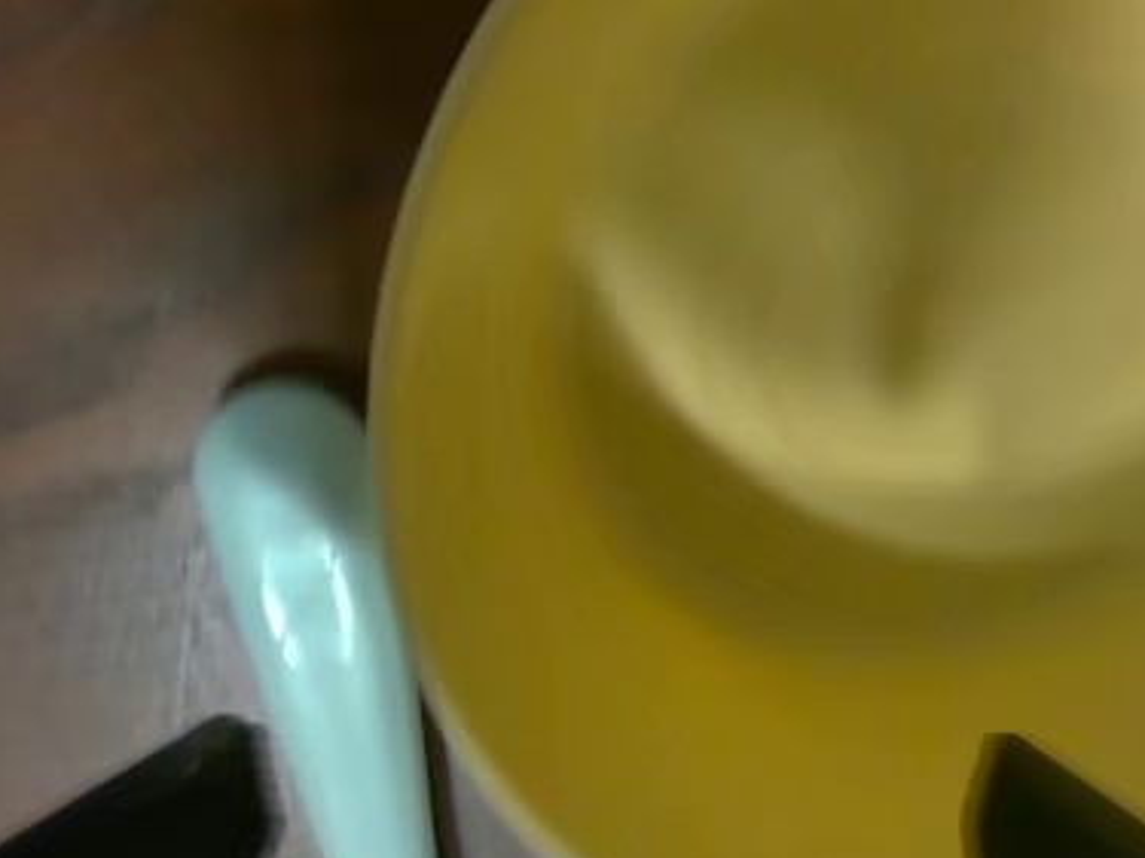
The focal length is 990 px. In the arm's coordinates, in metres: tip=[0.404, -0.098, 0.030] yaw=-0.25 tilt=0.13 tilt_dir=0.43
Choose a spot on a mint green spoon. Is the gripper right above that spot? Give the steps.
Mint green spoon: pixel (282, 450)
Going straight down, the gripper lands at: (576, 604)
Gap right in the image ~ -0.036 m
Gap up in the image ~ 0.023 m
Image right, in the arm's axes = (cos(yaw), sin(yaw)) = (cos(-0.25), sin(-0.25)) = (0.969, -0.247)
Image up, in the arm's axes = (-sin(yaw), cos(yaw)) = (0.247, 0.969)
Move = gap right * image right + gap up * image up = -0.036 * (0.969, -0.247) + 0.023 * (0.247, 0.969) = (-0.029, 0.031) m
Goal = tip + move = (0.404, -0.098) + (-0.029, 0.031) = (0.375, -0.067) m
Length of the move = sqrt((-0.029)**2 + 0.031**2) = 0.042 m
Lined up (within 0.02 m)? 0.042 >= 0.02, so no
